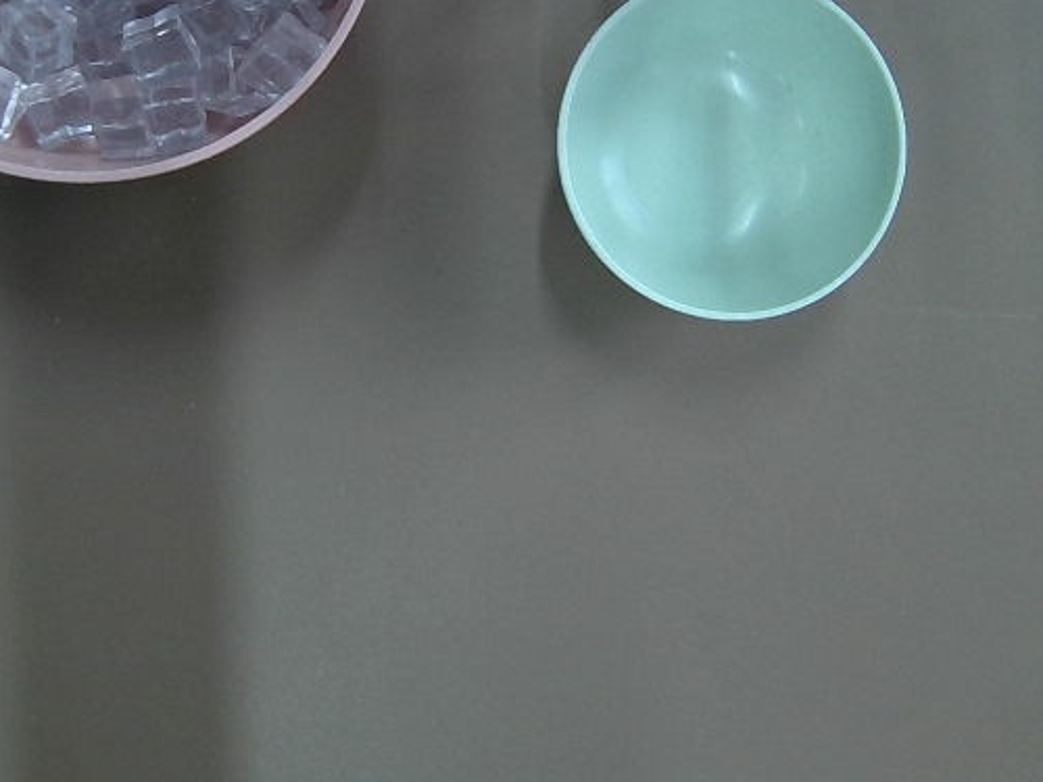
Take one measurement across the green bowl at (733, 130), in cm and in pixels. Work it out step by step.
Actual size ≈ 13.4 cm
Opposite edges: (560, 143), (904, 143)
Size in pixels = 904 - 560 = 344 px
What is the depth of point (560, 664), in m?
0.41
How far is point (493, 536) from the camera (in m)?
0.41
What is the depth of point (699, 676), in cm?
41.6
